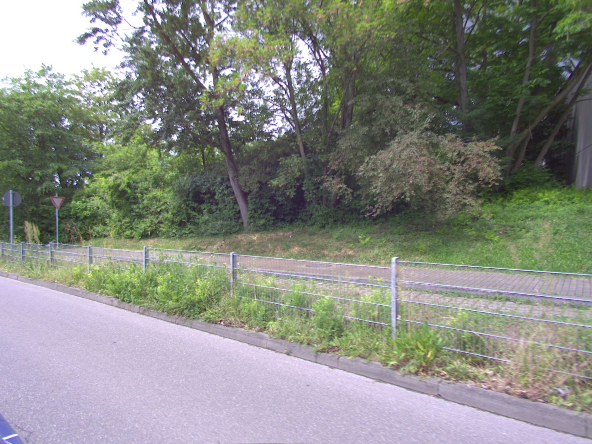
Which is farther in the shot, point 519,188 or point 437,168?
point 519,188

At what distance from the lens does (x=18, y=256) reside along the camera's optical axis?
11.8 m

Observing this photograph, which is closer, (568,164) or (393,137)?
(393,137)

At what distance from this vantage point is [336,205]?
15949mm

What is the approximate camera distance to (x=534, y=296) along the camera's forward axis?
252 inches

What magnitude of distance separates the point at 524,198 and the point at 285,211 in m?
9.21

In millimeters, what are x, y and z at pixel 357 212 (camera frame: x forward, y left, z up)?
(15291, -2512, 356)

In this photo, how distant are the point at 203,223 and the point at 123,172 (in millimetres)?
7433

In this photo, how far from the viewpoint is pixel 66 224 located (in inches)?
914

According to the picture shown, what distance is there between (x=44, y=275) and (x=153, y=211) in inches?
412

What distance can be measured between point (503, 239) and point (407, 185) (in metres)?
3.11

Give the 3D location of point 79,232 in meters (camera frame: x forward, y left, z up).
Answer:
(23.25, 14.15, -0.65)

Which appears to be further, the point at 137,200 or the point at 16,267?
the point at 137,200

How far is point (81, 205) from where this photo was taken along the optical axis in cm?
2347

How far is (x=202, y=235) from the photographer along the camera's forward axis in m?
18.0

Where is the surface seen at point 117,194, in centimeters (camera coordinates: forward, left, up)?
(2036, 1016, 152)

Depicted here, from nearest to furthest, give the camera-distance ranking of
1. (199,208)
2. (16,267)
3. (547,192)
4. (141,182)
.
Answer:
(16,267) → (547,192) → (199,208) → (141,182)

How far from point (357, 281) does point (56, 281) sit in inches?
289

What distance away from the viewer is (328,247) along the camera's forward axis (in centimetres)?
1285

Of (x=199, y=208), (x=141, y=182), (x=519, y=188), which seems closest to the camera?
(x=519, y=188)

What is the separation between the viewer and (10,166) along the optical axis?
2170cm

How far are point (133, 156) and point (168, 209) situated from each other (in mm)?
5296

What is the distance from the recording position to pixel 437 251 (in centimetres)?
1070
